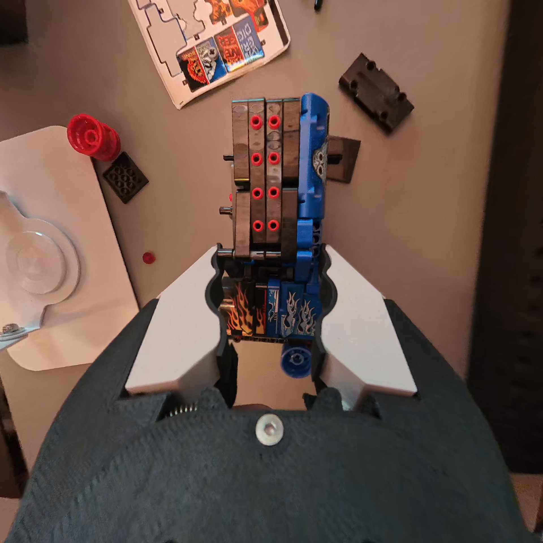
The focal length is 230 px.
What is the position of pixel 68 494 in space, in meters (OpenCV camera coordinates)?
(-0.039, 0.042, 0.043)

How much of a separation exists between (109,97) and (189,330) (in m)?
0.238

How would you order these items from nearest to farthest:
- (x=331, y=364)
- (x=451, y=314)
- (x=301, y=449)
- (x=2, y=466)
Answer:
(x=301, y=449)
(x=331, y=364)
(x=451, y=314)
(x=2, y=466)

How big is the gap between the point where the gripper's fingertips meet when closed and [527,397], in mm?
244

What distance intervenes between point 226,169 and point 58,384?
304 mm

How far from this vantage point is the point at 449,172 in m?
0.182

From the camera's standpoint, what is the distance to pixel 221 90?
18.8cm

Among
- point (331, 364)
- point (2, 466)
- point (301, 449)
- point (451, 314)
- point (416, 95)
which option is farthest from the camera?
point (2, 466)

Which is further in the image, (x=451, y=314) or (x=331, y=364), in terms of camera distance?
(x=451, y=314)

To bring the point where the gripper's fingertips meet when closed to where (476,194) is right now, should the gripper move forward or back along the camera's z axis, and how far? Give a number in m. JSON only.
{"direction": "forward", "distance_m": 0.031}

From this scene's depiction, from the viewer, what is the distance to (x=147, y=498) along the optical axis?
40 millimetres

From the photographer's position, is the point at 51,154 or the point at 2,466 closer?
the point at 51,154

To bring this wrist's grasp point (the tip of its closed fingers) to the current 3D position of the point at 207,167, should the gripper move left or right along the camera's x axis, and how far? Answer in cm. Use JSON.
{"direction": "left", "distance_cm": 5.7}

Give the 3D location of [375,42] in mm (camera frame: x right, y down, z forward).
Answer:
(78, -172, 171)

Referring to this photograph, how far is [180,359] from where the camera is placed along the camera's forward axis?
68 mm

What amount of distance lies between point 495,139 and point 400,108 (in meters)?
0.076

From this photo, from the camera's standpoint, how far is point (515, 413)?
192 millimetres

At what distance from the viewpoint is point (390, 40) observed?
0.557 feet

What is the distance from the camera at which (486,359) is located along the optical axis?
7.63 inches

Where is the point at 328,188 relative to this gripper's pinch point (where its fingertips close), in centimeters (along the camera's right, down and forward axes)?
(4.8, -5.5, 4.2)

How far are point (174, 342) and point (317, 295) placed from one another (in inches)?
3.29

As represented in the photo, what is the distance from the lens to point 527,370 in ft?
0.599

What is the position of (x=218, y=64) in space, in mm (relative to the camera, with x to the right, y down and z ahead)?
(-43, -166, 183)

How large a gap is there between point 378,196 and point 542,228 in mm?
113

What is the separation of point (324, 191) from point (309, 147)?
23mm

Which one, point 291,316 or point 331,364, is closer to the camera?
point 331,364

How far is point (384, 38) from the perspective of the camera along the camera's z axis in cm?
17.0
